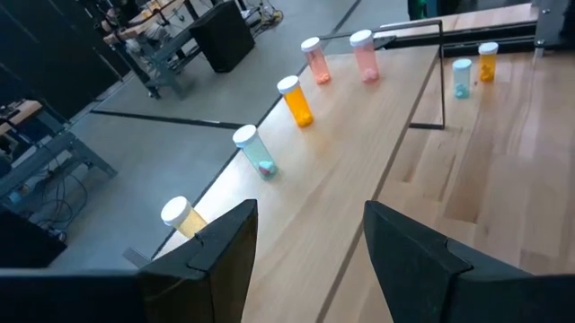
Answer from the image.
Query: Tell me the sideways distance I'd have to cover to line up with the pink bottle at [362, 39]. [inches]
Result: right 3.0 in
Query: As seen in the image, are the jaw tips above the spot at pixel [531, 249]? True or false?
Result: true
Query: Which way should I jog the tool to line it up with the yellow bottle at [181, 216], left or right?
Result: left
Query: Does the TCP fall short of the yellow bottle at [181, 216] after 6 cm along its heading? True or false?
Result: true
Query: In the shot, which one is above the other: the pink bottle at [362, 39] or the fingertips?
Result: the pink bottle at [362, 39]
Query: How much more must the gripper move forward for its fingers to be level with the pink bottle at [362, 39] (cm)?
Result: roughly 28.5 cm
